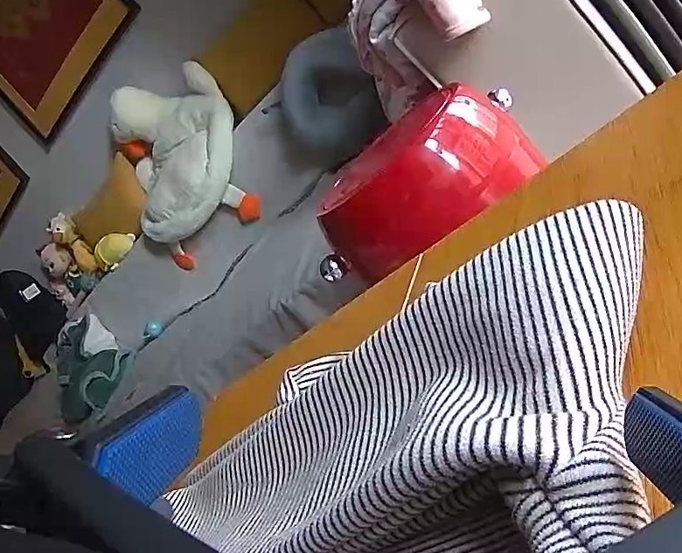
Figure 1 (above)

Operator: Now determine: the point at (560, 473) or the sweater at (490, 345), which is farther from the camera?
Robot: the sweater at (490, 345)
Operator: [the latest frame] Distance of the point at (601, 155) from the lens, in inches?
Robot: 13.1 inches
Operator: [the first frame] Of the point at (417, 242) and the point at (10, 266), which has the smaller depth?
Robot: the point at (417, 242)
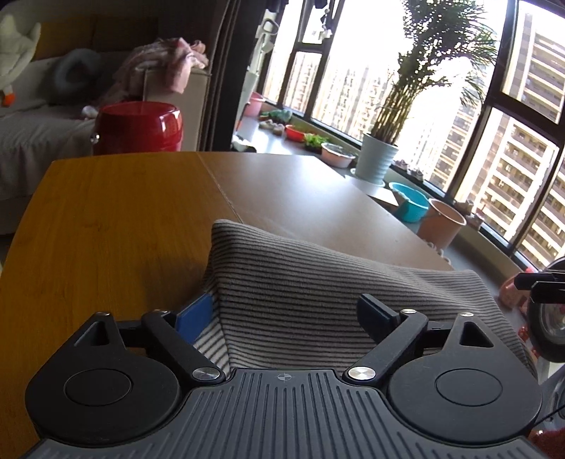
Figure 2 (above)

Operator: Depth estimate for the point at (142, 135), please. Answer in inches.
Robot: 20.7 inches
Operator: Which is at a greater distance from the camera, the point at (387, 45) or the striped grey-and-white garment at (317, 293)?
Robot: the point at (387, 45)
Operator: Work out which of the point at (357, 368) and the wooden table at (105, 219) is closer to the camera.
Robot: the point at (357, 368)
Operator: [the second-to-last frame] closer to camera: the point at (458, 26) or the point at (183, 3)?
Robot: the point at (458, 26)
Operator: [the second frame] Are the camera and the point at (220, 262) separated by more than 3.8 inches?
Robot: yep
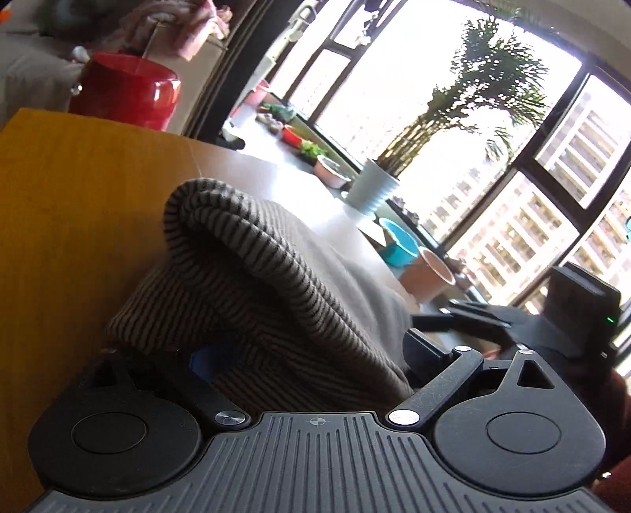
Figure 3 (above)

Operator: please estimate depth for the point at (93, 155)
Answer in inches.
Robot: 9.0 inches
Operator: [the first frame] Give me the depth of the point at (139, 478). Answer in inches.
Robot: 4.1 inches
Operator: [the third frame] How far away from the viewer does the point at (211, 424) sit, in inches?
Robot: 2.4 inches
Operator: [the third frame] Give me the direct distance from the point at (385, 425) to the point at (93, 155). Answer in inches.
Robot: 13.2 inches
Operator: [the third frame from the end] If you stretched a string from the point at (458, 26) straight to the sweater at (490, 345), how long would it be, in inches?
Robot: 27.0 inches
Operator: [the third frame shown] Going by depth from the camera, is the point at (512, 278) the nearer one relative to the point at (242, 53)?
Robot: nope
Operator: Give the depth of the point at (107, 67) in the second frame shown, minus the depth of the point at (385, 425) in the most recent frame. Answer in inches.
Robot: 33.8 inches
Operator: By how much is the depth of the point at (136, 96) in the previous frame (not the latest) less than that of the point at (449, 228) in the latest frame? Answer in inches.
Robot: 49.7 inches
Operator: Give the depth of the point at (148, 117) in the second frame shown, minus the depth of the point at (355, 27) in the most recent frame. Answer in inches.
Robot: -78.2 inches
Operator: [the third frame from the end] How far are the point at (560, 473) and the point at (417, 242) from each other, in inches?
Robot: 20.4 inches
